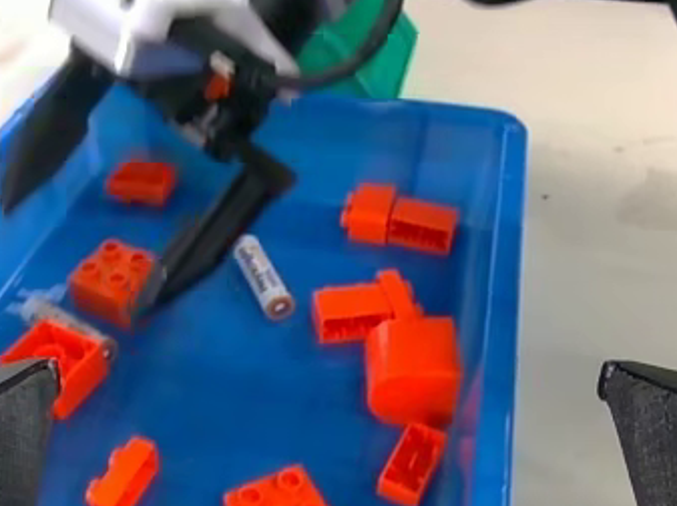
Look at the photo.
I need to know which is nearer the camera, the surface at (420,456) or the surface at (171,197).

surface at (420,456)

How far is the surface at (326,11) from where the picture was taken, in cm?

28.5

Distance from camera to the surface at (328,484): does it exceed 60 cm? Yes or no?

No

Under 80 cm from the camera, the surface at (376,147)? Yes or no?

Yes

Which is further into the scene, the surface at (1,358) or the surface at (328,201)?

surface at (328,201)

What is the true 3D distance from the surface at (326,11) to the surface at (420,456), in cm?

15.7

